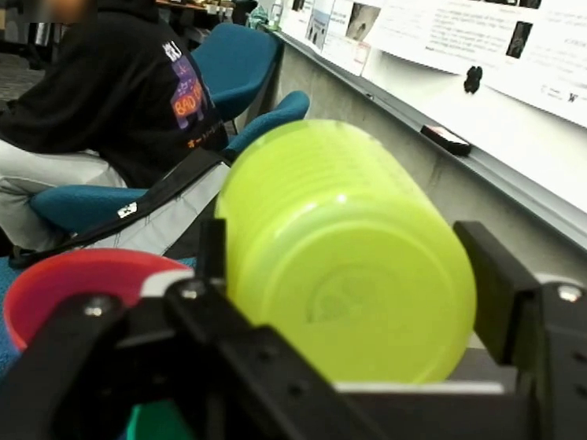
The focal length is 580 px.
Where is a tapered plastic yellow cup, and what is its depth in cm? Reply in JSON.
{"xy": [347, 258], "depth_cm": 13.9}
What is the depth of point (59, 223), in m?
1.44
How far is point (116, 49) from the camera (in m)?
1.38
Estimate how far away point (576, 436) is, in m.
0.07
